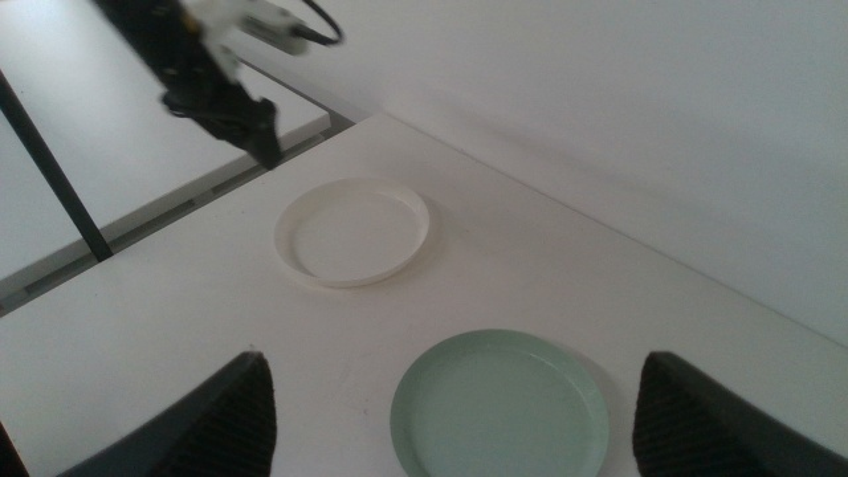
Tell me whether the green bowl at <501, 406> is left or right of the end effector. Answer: right
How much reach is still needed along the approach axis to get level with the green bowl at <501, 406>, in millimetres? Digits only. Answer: 351
